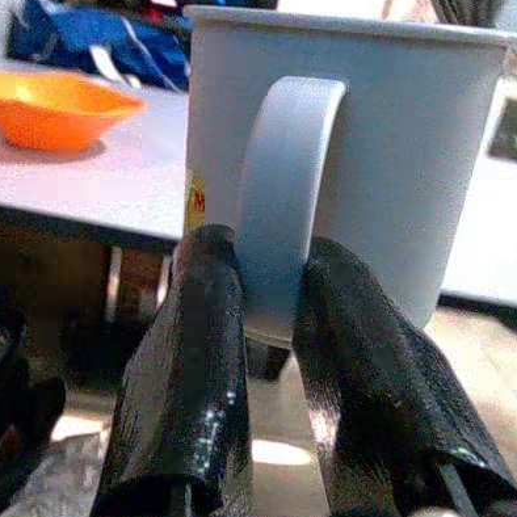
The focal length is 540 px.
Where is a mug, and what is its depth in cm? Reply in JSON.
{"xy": [373, 103], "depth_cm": 10.4}
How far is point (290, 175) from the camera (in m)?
0.088
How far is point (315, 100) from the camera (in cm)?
9.3
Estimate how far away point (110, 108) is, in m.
0.618
